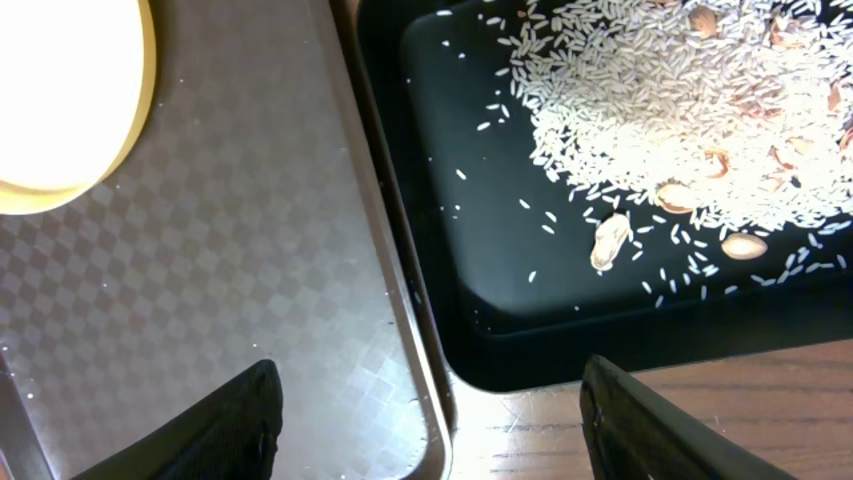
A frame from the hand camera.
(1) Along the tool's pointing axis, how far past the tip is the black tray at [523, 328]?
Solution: Roughly 11.4 centimeters.
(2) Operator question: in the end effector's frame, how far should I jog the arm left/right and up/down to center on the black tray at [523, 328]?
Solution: It's 5.2 centimeters to the right and 6.6 centimeters down.
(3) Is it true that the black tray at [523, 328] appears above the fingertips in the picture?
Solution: Yes.
